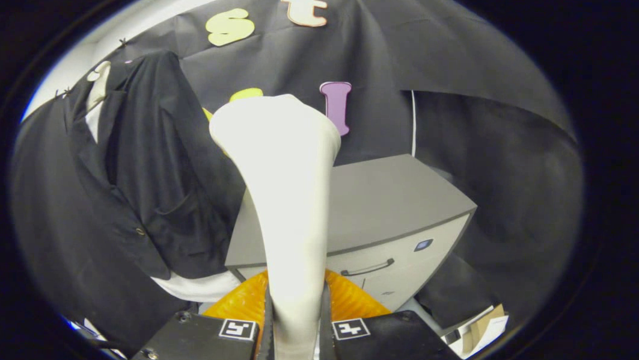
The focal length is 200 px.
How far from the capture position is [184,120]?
256mm

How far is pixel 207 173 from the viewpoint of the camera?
12.54 inches

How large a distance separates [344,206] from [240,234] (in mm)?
216

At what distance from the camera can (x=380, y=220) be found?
1.115 ft

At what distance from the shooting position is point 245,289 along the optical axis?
0.092 meters

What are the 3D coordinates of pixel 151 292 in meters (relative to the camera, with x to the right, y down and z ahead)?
(-0.931, 0.704, 0.602)

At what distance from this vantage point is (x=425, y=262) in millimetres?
385

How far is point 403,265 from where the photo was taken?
362 mm

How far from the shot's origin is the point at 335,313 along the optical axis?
2.97 inches

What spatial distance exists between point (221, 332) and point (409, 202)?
0.396 meters

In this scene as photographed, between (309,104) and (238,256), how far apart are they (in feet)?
2.086

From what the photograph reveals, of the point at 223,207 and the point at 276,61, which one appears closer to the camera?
the point at 223,207

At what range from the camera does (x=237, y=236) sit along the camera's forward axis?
1.108 ft

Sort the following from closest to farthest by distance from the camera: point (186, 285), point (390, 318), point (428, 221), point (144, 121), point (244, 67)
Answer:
1. point (390, 318)
2. point (144, 121)
3. point (428, 221)
4. point (186, 285)
5. point (244, 67)

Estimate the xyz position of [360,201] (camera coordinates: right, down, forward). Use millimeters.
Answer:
(86, 49, 402)

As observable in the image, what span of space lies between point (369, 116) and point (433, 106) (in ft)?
0.934

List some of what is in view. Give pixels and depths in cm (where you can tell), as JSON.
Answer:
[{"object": "grey cabinet", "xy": [390, 208], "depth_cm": 36.5}, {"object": "white garment steamer", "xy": [285, 196]}, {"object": "pale mannequin form", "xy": [98, 85]}, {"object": "black jacket", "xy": [149, 172], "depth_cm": 25.0}]

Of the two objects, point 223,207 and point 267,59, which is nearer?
point 223,207
